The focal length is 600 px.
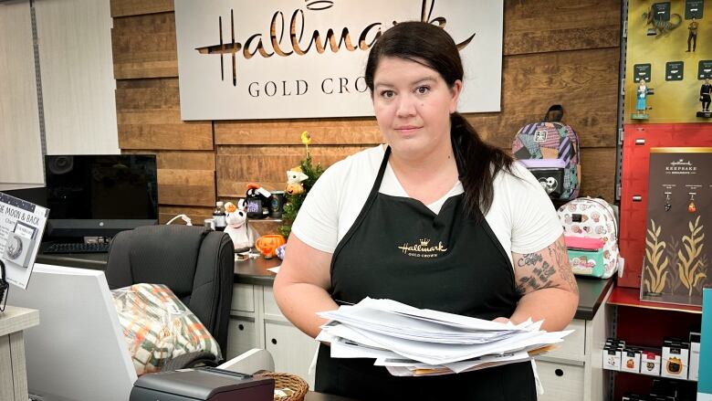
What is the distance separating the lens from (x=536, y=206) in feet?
4.23

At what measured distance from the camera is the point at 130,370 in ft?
3.78

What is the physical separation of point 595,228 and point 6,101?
12.9 ft

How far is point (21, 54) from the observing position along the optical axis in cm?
405

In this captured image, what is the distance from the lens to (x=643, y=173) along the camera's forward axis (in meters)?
2.45

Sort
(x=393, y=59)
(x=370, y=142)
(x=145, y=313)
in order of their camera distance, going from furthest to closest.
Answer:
(x=370, y=142) > (x=145, y=313) > (x=393, y=59)

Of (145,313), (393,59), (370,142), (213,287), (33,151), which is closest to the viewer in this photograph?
(393,59)

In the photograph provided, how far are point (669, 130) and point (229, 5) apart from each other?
229 cm

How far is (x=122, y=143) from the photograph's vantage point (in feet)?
12.3

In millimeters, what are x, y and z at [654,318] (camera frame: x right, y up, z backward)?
(1256, -495, -2508)

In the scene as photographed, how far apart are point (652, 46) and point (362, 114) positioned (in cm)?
133

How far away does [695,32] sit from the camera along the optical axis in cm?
229

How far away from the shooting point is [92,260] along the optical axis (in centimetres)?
283

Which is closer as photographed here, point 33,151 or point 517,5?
point 517,5

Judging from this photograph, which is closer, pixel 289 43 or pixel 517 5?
pixel 517 5

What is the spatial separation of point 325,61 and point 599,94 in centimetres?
135

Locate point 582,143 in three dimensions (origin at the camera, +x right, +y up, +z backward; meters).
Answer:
(0.99, 0.25, -2.60)

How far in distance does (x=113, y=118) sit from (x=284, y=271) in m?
2.86

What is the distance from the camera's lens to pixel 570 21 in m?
2.57

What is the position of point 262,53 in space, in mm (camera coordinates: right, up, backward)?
(-510, 801, -3252)

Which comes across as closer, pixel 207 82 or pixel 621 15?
pixel 621 15

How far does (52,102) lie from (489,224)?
3633mm

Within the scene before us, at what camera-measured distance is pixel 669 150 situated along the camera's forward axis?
2277mm
